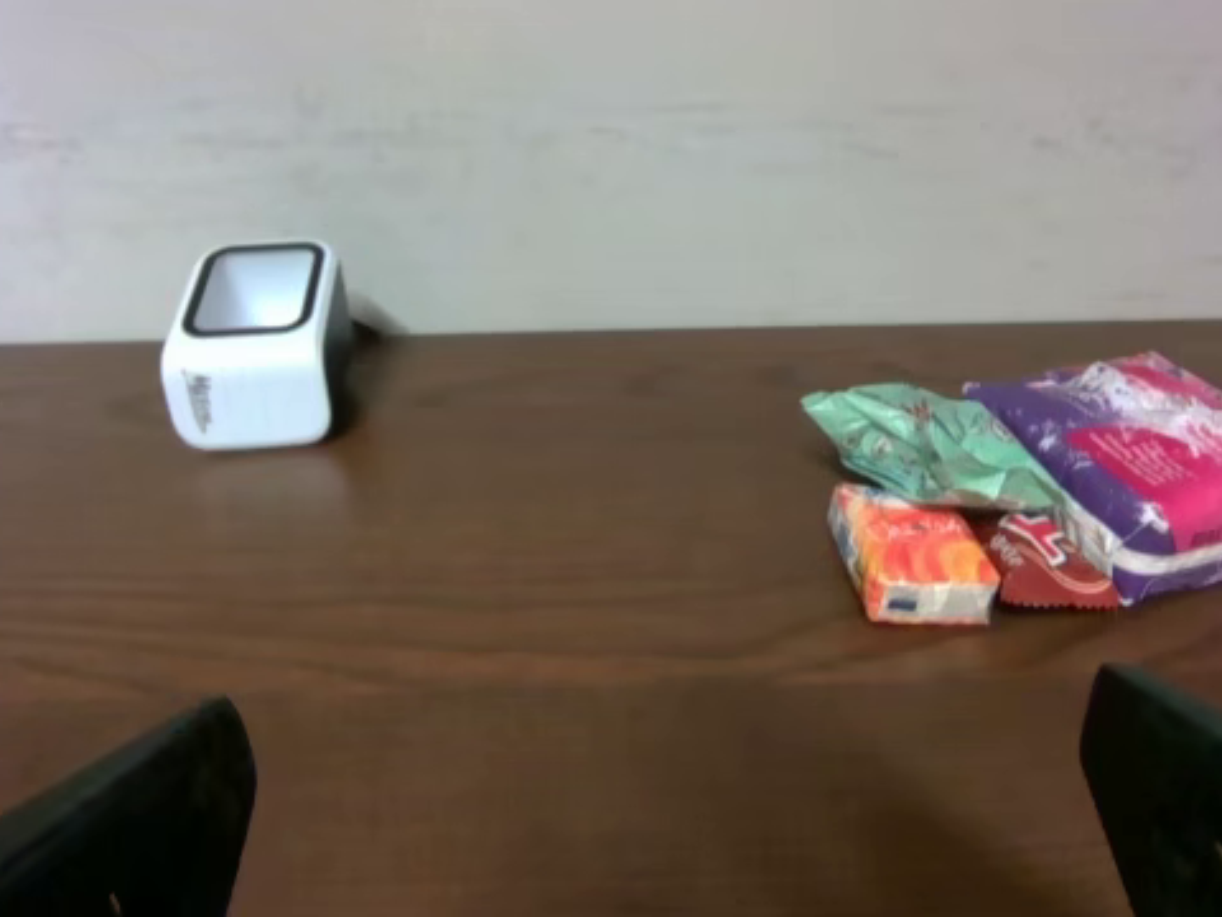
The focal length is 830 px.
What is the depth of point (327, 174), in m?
0.552
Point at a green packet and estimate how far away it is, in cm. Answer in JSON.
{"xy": [922, 441], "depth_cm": 37.5}
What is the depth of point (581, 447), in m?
0.473
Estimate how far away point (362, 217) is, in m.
0.567
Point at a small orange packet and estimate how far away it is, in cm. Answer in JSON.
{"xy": [922, 574], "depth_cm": 33.4}
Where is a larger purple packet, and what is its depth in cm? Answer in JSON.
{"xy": [1210, 495], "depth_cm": 33.3}
